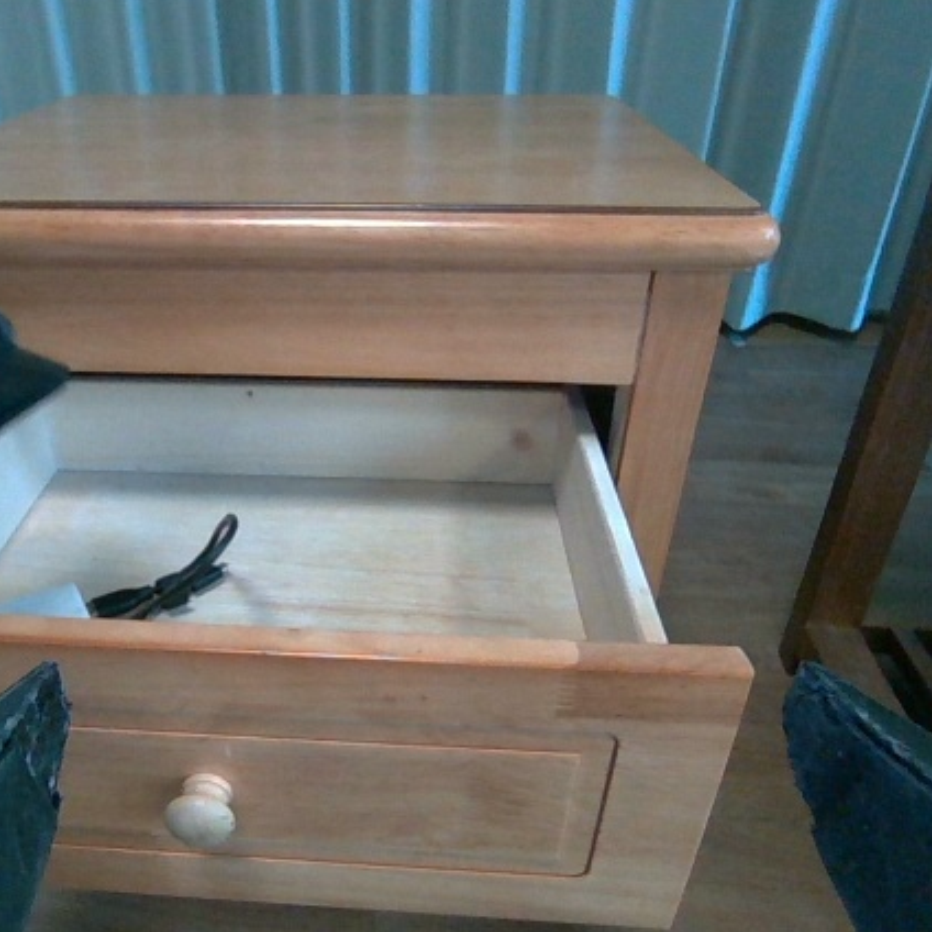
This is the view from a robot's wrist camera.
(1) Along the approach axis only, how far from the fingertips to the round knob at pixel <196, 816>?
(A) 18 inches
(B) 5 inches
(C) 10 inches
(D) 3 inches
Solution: (B) 5 inches
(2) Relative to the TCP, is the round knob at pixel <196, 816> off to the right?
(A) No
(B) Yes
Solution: (A) No
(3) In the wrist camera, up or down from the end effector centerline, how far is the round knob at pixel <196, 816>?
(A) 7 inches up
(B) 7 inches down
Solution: (B) 7 inches down
